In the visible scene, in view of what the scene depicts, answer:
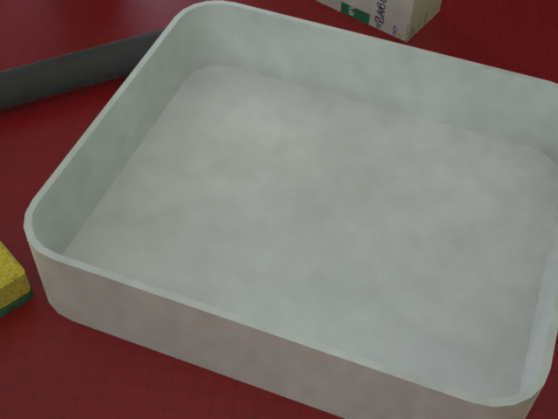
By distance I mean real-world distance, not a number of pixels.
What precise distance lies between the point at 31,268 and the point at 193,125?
149 mm

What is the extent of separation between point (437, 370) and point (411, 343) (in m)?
0.021

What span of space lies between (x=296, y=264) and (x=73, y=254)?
0.434 feet

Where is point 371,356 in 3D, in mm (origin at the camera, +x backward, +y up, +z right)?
(-438, -80, 50)

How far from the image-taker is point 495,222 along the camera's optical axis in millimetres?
502

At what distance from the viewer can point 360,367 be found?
37.5cm

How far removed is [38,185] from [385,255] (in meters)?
0.224

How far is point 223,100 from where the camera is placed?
1.864 ft

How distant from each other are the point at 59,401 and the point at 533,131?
1.119 feet

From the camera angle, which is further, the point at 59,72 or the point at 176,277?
the point at 59,72

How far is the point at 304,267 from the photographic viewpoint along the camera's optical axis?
0.475 meters

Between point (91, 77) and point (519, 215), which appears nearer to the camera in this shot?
point (519, 215)

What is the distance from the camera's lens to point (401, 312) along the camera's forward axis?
457 millimetres

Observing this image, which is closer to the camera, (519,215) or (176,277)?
(176,277)

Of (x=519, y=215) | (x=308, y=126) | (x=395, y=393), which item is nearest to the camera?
(x=395, y=393)

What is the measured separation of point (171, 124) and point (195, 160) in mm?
38

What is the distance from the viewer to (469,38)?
626mm

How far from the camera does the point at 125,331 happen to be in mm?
437

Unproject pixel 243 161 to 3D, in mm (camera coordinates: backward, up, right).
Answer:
(-530, 31, -23)

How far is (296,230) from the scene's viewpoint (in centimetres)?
49.4

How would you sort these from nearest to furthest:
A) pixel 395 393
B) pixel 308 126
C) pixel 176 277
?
pixel 395 393 < pixel 176 277 < pixel 308 126

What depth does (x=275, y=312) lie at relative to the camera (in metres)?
0.454

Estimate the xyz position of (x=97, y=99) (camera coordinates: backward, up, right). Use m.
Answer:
(-0.570, 0.077, -0.129)
